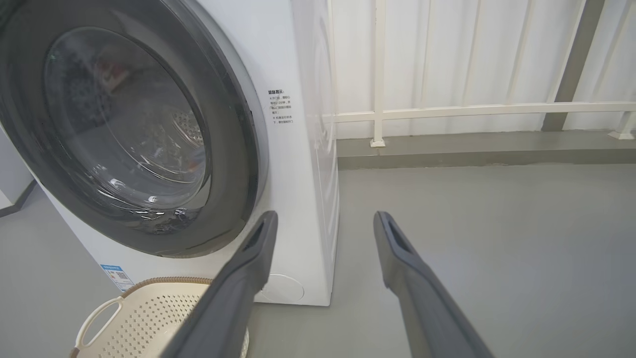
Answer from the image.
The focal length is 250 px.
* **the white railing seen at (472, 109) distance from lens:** 104.8 cm
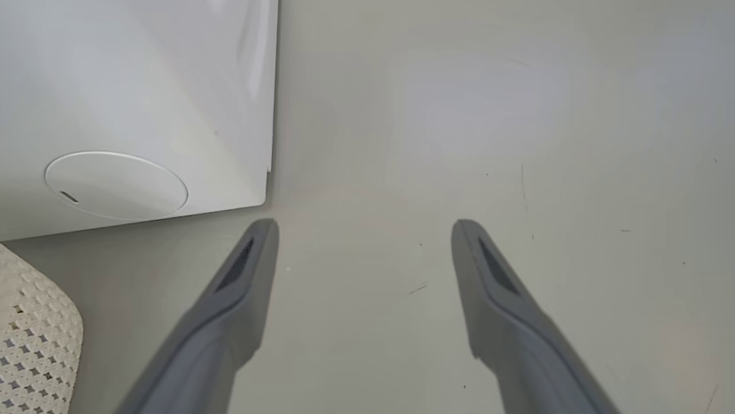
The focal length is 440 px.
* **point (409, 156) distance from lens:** 41.5 cm
